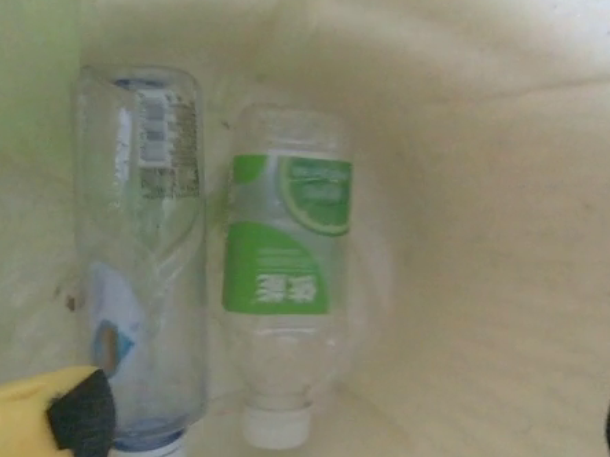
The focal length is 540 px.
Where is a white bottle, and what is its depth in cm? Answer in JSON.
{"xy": [285, 288], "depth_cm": 24.6}
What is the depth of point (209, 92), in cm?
26.8
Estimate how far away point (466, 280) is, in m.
0.258
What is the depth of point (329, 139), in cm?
26.2
